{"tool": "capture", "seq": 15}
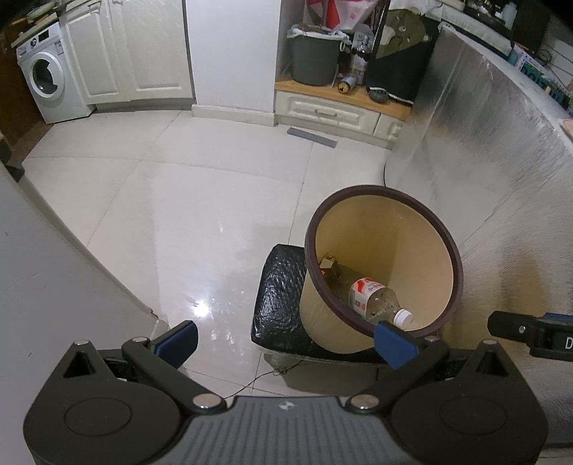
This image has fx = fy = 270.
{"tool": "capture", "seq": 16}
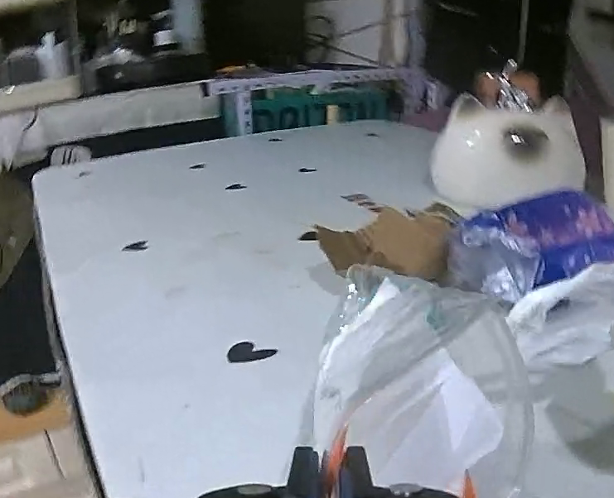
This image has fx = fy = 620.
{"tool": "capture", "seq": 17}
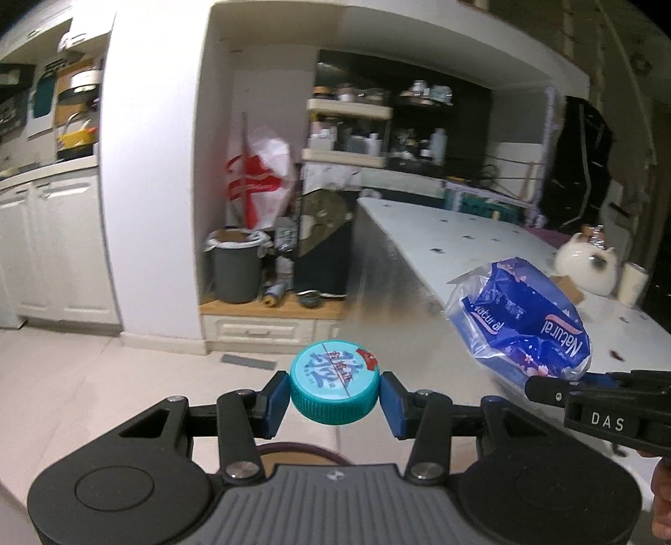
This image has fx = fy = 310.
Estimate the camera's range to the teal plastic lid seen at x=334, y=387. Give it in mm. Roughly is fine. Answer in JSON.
{"value_mm": 140}
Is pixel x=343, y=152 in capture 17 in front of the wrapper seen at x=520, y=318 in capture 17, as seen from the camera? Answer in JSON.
{"value": false}
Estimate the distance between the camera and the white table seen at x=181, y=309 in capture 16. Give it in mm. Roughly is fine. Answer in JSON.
{"value_mm": 435}
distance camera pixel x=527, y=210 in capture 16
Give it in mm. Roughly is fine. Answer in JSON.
{"value_mm": 413}
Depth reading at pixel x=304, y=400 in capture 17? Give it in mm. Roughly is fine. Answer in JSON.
{"value_mm": 138}
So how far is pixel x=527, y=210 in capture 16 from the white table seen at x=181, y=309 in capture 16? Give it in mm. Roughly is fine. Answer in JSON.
{"value_mm": 254}
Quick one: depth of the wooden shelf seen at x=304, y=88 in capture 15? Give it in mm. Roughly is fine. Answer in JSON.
{"value_mm": 1017}
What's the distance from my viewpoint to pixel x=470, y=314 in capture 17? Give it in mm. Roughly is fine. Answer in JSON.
{"value_mm": 235}
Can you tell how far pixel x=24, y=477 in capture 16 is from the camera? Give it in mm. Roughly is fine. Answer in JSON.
{"value_mm": 1157}
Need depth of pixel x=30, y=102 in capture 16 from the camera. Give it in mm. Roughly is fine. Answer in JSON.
{"value_mm": 1074}
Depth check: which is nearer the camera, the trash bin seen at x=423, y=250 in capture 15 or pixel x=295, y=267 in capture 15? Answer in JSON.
{"value": "trash bin seen at x=423, y=250 in capture 15"}
